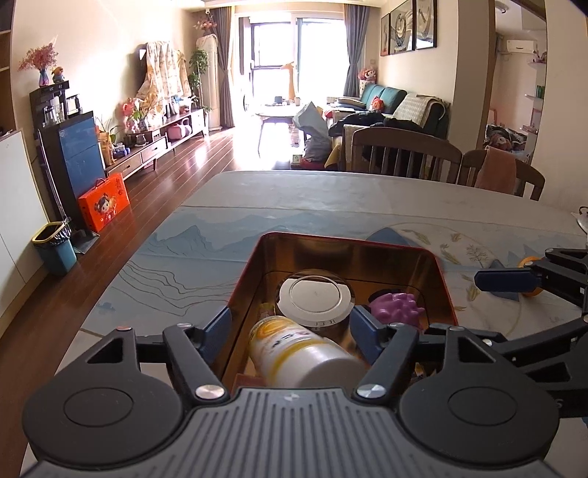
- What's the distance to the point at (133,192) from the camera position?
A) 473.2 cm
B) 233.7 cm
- B
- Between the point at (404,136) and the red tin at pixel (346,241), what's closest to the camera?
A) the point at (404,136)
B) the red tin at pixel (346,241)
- B
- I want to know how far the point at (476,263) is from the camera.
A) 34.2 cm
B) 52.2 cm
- A
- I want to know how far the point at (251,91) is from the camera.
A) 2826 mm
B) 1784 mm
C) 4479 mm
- C
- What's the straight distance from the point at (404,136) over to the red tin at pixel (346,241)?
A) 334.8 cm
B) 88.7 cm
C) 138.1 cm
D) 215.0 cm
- B
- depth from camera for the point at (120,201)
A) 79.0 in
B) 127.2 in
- A
